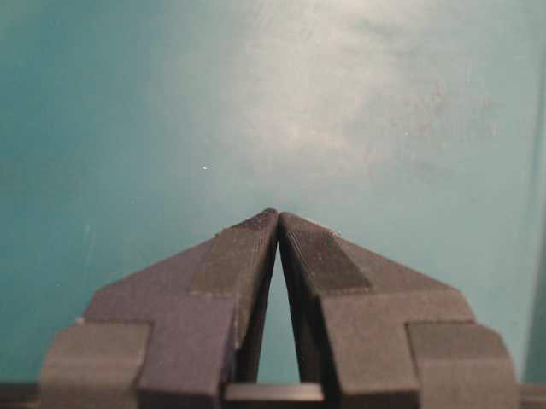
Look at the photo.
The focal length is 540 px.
Of the spot at <201, 271> and the spot at <525, 369>, which sits deeper in the scene?
The spot at <525, 369>
Can you tell how far the spot at <495, 289> is from the camera?
201mm
So is the spot at <294, 360> further from the camera than 300mm, would you say? (Y/N)
N
If you measured straight from the spot at <294, 360> to the spot at <495, 289> with a ruler, what would you get?
80mm
